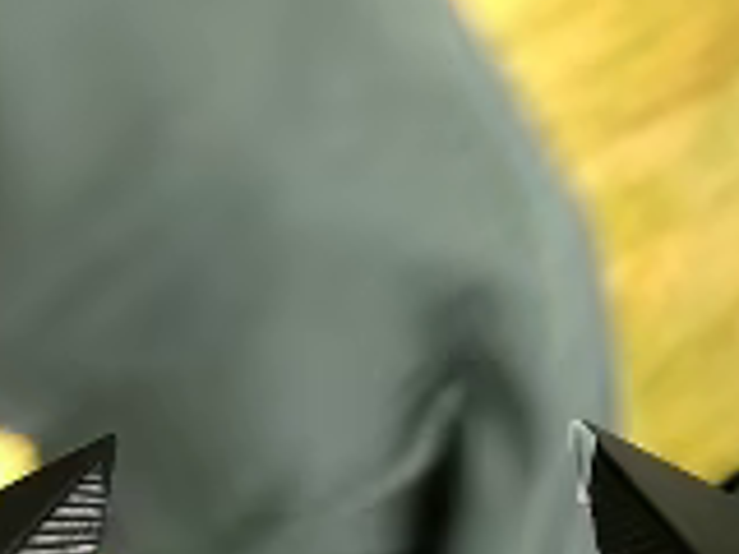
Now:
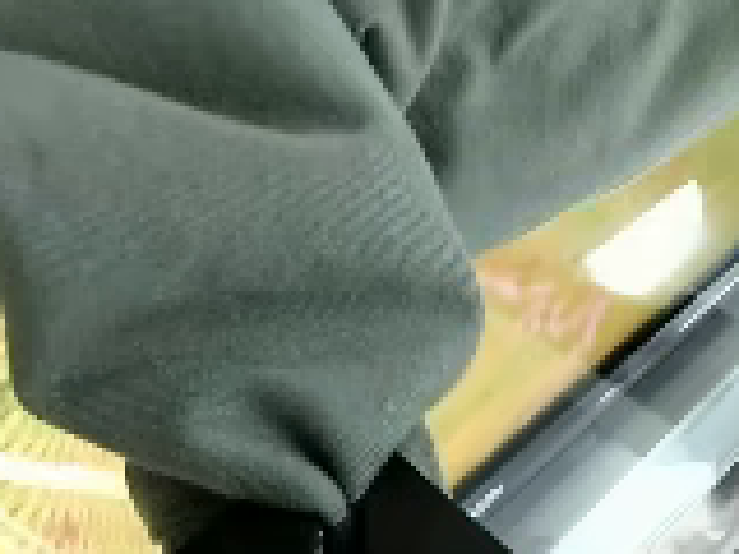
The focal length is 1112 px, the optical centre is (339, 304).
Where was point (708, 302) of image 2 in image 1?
out of view
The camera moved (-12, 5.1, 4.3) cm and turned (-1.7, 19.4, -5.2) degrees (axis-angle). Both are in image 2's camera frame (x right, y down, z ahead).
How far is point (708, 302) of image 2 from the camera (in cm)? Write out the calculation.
Match in image 1: out of view, so can't triangulate
Depth ≈ 45.4 cm
